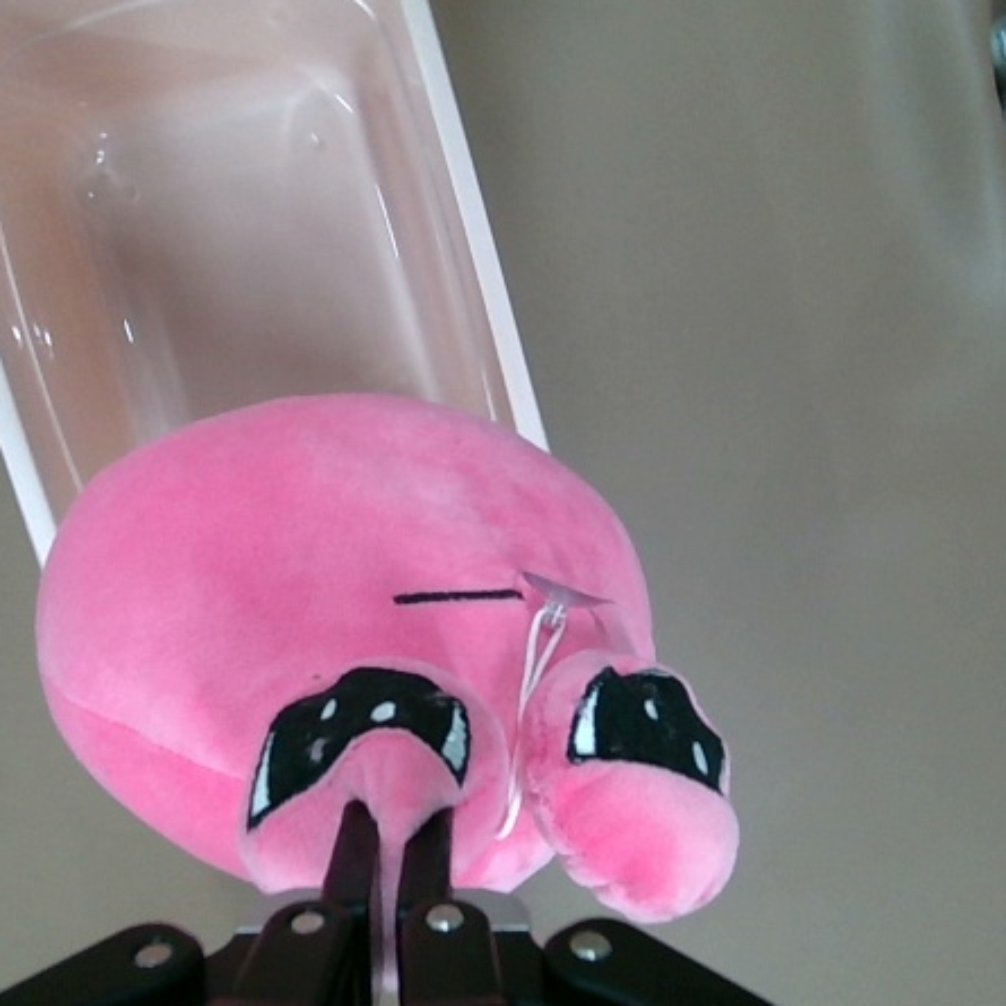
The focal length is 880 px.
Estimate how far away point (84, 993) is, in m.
0.10
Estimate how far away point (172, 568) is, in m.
0.23
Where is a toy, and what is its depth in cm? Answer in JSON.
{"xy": [317, 602], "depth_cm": 22.3}
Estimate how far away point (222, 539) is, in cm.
23.0
